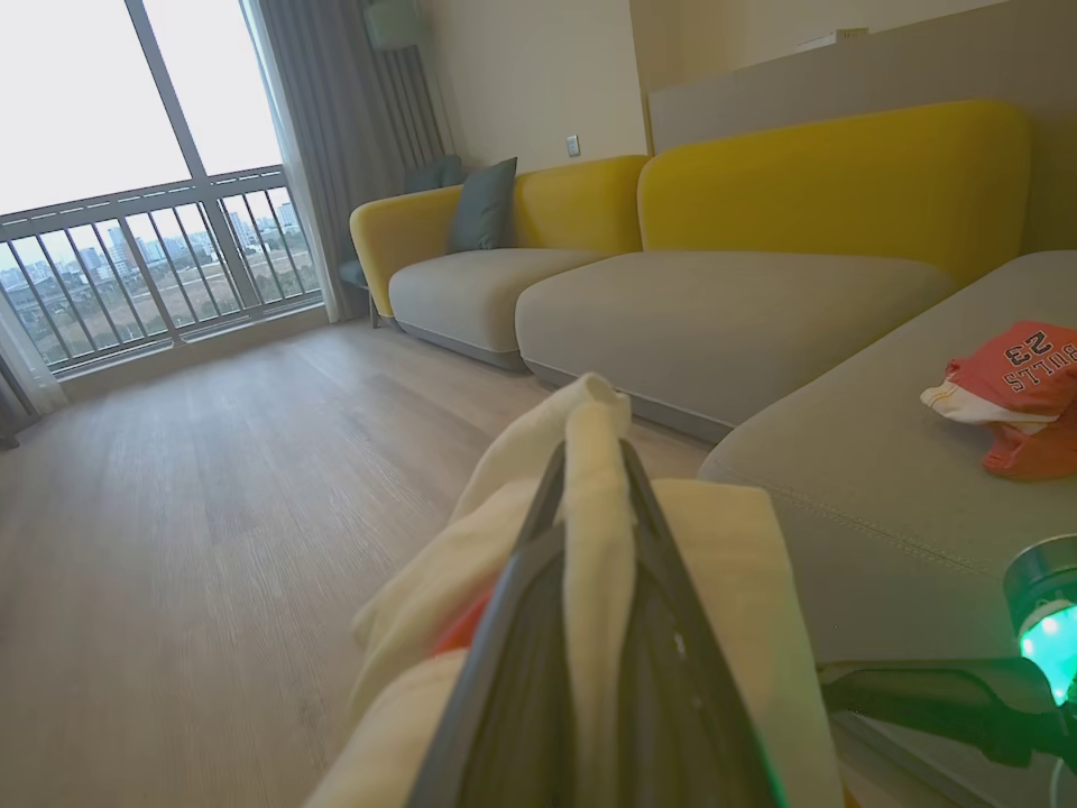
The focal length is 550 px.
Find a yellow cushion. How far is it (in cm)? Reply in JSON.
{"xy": [896, 183], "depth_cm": 127.7}
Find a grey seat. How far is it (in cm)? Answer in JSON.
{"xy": [458, 290], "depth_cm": 206.7}
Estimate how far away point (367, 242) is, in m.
2.67
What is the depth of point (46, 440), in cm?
221.6
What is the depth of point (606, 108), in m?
2.40
